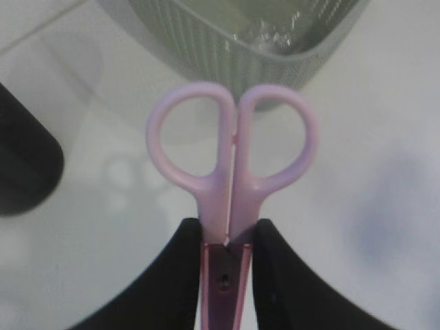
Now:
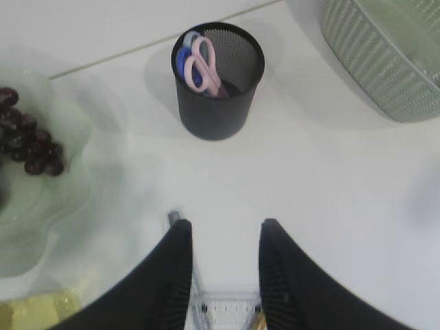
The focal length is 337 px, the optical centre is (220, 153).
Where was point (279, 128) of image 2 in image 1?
[111, 155]
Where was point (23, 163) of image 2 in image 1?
out of view
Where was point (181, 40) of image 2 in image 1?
out of view
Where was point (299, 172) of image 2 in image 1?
[147, 206]
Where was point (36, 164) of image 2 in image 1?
out of view
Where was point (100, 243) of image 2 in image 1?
out of view
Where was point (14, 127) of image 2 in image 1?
out of view
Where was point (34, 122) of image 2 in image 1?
out of view
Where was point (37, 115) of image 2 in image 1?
out of view
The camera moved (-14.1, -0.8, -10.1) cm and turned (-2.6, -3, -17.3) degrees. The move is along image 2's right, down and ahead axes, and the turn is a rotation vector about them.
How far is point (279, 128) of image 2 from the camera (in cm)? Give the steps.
In image 1: (111, 155)
Lens distortion: small
With the camera's turn undone = (111, 155) rotated by (2.6, 3, 17.3) degrees = (136, 111)
Parallax in x = 136 - 279 = -143 px
Pixels from centre = 136 - 220 = -84 px
Depth = (focal length * move right - pixels from centre * move ahead) / parallax = (337 * (-14.1) - (-84) * (-10.1)) / (-143) = (-4751.7 - 848.4) / (-143) = -5600.1 / (-143) = 39.2 cm
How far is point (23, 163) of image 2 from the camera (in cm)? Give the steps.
In image 1: out of view, so can't triangulate
Estimated depth: about 35.6 cm
